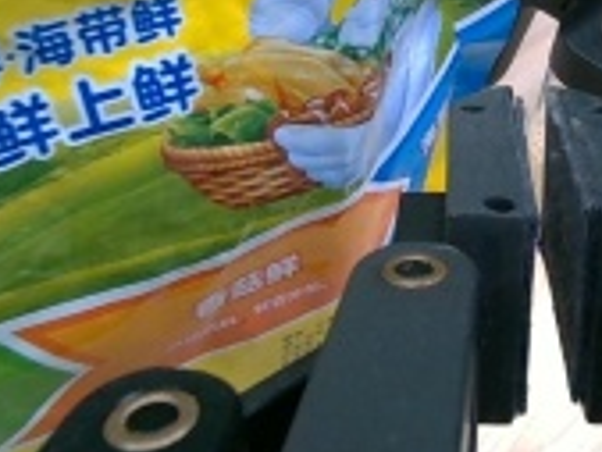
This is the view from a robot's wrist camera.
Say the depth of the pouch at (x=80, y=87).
100 millimetres
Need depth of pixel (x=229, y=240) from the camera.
123 millimetres
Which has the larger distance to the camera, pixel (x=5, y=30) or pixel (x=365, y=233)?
pixel (x=365, y=233)
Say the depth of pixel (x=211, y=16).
103 millimetres
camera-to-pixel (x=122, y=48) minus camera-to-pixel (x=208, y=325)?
-36 millimetres
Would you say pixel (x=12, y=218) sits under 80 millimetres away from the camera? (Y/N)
N
